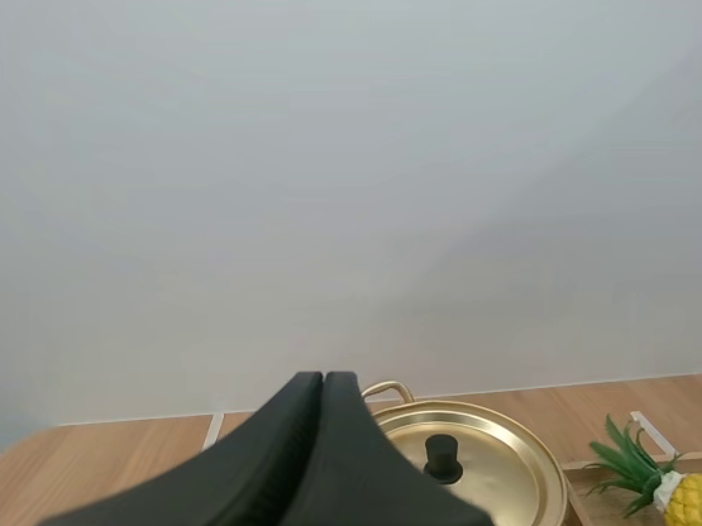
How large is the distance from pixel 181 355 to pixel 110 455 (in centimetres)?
11.8

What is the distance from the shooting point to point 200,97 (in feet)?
1.469

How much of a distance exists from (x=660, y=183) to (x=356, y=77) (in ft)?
1.066

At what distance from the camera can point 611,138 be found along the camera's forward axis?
46.8cm

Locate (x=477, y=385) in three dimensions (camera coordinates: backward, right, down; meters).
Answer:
(-0.559, 0.145, 0.140)

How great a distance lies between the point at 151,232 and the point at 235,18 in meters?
0.213

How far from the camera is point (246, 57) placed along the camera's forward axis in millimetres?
437

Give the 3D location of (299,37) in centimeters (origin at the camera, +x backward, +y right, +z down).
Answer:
(-43.2, -4.5, -19.7)

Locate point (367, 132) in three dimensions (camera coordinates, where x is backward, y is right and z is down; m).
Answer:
(-0.460, 0.016, -0.122)

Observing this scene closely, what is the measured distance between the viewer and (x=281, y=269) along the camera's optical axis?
1.662ft

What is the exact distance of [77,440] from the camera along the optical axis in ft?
1.762

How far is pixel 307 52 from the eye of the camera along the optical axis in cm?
43.7

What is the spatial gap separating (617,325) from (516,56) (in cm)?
31.5

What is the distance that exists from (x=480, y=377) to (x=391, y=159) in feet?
0.878

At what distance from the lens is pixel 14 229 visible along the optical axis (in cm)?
48.6

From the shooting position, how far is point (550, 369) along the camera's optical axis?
1.821ft

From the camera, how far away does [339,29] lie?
43.1 centimetres
